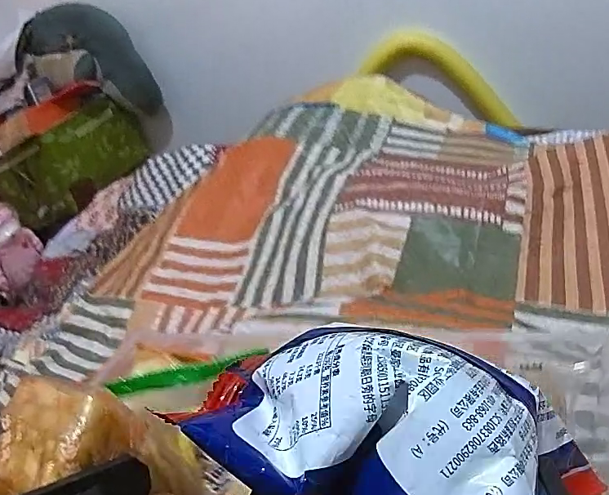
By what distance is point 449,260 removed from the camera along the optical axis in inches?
17.43

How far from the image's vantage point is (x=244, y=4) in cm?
143.8

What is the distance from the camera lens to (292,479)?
8.3 centimetres

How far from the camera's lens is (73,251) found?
3.299 ft

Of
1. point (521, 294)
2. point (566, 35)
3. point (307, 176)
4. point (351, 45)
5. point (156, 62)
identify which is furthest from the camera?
point (156, 62)

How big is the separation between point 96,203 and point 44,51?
82.3 cm

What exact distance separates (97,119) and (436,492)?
1.737 metres

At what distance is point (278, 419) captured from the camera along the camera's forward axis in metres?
0.094

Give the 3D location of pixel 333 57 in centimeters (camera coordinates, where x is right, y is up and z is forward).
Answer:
(6.5, 57.7, 145.6)

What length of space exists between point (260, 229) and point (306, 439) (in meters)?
0.512

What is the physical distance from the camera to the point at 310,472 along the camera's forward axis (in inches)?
3.24

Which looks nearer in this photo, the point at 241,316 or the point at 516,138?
the point at 241,316

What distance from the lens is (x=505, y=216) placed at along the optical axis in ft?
1.546

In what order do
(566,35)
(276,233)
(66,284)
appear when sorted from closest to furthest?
(276,233) < (66,284) < (566,35)

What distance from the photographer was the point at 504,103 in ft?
4.438

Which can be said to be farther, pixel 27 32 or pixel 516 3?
pixel 27 32

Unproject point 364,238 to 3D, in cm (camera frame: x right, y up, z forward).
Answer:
(5.7, 0.9, 48.5)

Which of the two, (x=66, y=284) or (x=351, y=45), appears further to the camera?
(x=351, y=45)

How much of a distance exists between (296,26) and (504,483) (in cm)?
153.7

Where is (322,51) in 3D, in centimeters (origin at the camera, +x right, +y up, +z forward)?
(3.3, 59.8, 145.4)

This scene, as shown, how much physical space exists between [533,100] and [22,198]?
1.630 meters

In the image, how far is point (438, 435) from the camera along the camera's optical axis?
7.9cm

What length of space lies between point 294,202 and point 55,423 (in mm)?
454
